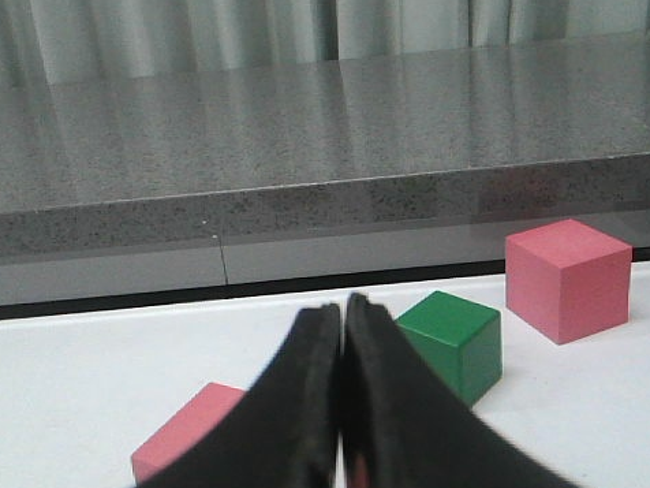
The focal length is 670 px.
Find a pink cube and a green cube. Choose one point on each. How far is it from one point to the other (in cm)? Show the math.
Pink cube: at (568, 271), depth ≈ 44.3 cm
Green cube: at (454, 332), depth ≈ 39.6 cm
Gap in the image plane ≈ 8.9 cm
Depth gap = 44.3 − 39.6 = 4.7 cm
Total distance = √(gap in the image plane² + depth gap²) = √(8.9² + 4.7²) = 10.1 cm
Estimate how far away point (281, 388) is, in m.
0.084
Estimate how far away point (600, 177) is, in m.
0.529
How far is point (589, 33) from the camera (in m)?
1.121
